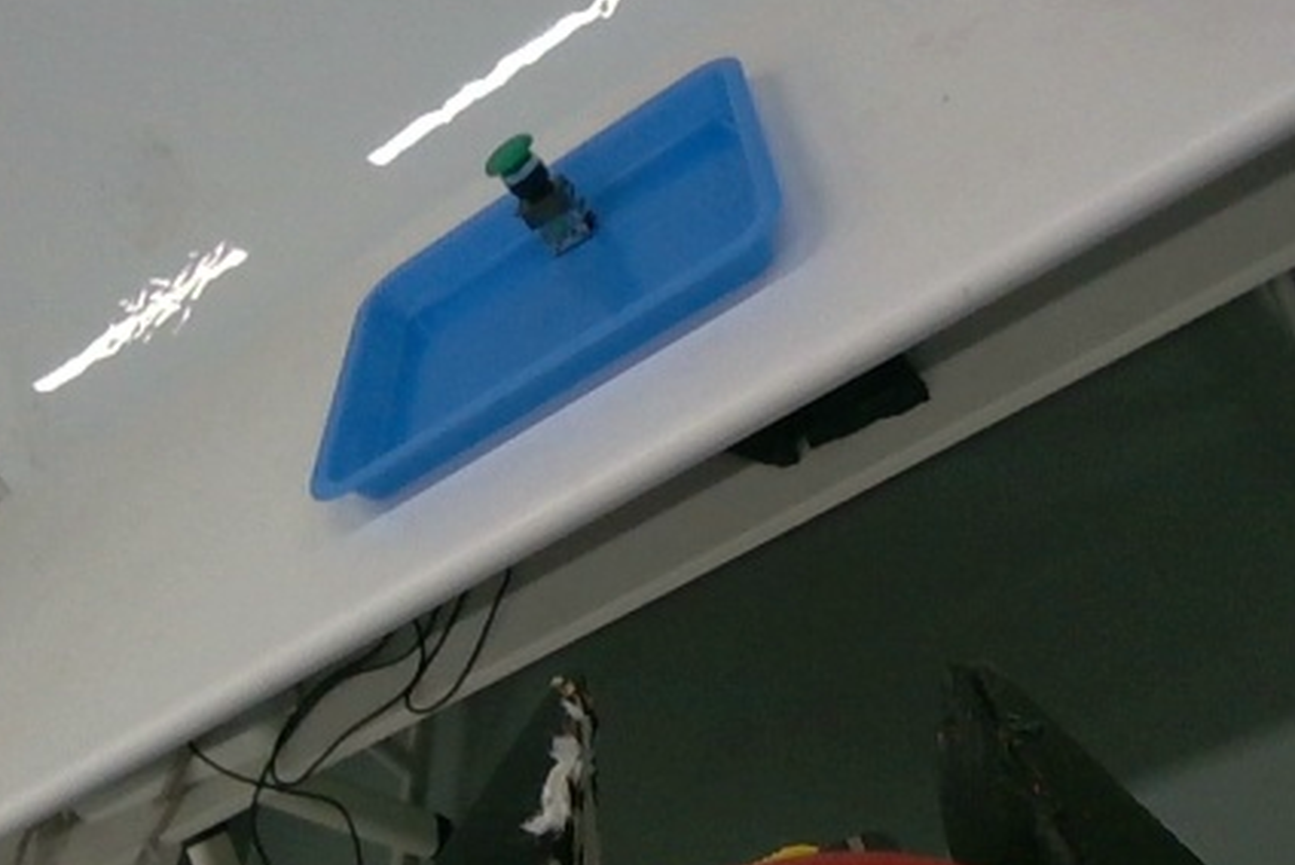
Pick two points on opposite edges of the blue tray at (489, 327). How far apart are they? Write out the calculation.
True span ≈ 32.0 cm
Endpoints: (324, 434), (766, 150)
Span in the image = √((766 − 324)² + (434 − 150)²) = 525 px
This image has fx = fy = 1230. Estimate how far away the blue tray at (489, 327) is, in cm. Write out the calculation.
Depth = focal length × true span / span in the image = 1230 × 32.0 / 525 = 75.0 cm
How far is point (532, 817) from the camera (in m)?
0.077
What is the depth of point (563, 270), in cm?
78.8
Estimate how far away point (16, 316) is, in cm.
115.5
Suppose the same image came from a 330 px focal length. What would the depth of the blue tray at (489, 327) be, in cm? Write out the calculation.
Depth = focal length × true span / span in the image = 330 × 32.0 / 525 = 20.1 cm
